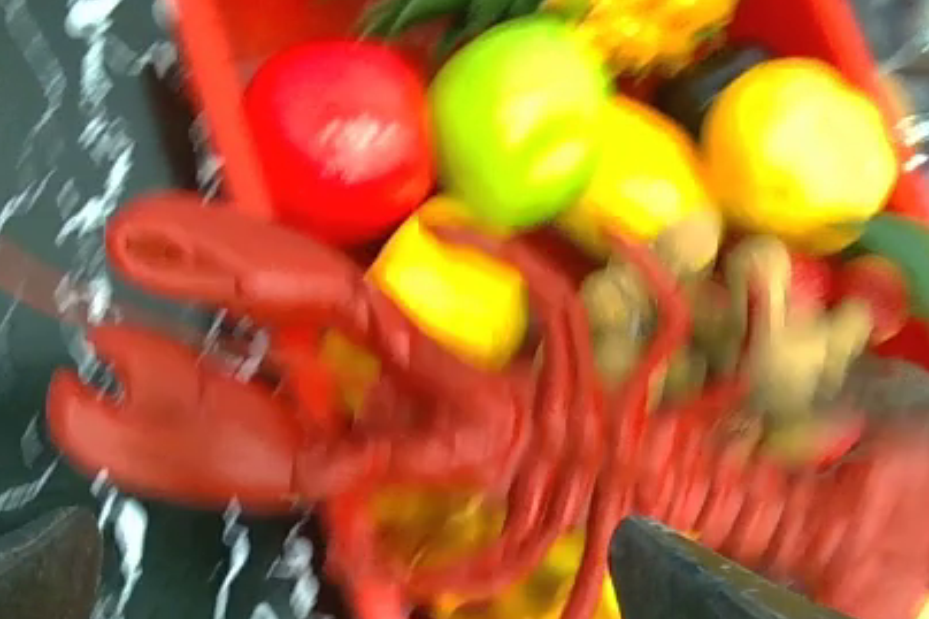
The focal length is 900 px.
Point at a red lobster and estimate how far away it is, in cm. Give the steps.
Location: (576, 454)
Opposite edges: (109, 245), (918, 604)
Apparent size = sqrt((918 - 109)^2 + (604 - 245)^2) = 885 px
Real size: about 29.0 cm
Distance = focal length * real size / apparent size = 900 * 29.0 / 885 = 29.5 cm
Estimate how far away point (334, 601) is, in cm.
37.6
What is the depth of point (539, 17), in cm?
38.2
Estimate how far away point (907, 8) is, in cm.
40.4
